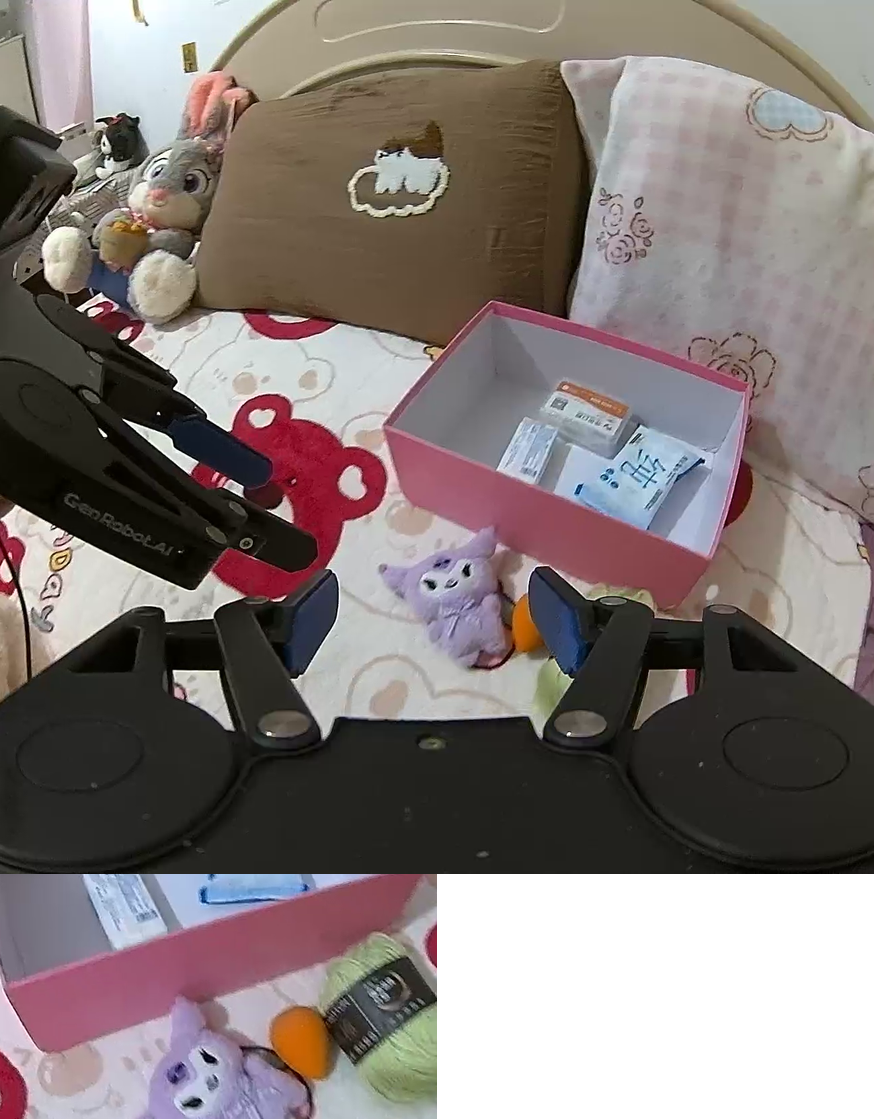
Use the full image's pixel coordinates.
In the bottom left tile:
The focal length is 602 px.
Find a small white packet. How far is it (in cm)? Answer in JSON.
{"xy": [124, 901], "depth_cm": 43.6}
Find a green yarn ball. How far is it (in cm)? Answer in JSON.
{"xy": [399, 1024], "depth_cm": 39.1}
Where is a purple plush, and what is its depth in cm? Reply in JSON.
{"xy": [215, 1088], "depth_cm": 38.7}
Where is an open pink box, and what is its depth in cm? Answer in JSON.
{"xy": [228, 969], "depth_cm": 41.0}
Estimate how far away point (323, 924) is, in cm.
40.4
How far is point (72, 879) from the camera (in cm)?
45.8
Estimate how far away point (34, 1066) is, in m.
0.406
